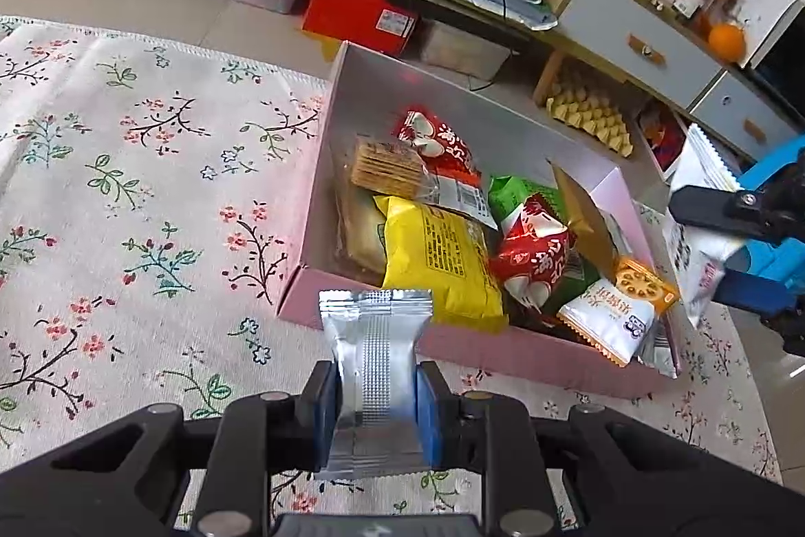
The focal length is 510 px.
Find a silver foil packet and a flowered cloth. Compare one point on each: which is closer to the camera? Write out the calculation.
Silver foil packet: at (373, 330), depth ~ 14.5 cm
Flowered cloth: at (60, 224), depth ~ 22.1 cm
Depths: 14.5 < 22.1
Closer to the camera: silver foil packet
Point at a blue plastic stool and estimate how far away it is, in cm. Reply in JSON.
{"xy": [790, 261], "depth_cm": 98.5}
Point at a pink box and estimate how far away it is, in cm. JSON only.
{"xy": [373, 87], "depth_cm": 35.0}
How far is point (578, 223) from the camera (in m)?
0.27
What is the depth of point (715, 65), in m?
0.99
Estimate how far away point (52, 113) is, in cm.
25.4
